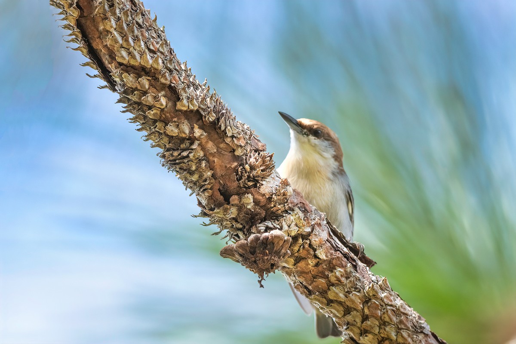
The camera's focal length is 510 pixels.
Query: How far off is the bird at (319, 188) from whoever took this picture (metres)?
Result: 0.214 m
